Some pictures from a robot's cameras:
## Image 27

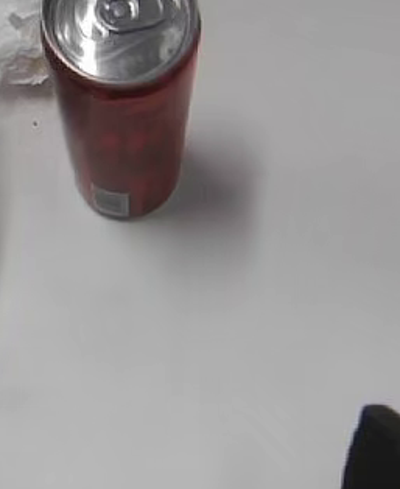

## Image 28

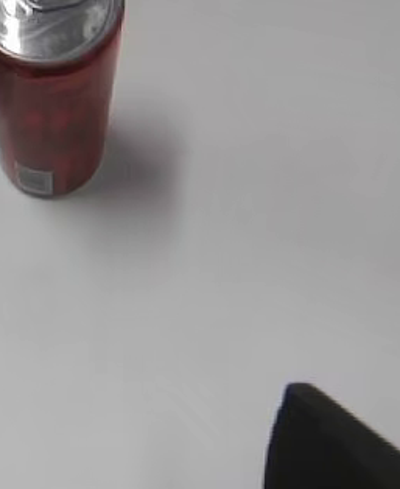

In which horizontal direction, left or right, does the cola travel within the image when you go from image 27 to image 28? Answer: Left
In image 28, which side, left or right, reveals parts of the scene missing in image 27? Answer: Right
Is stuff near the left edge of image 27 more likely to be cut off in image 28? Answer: Yes
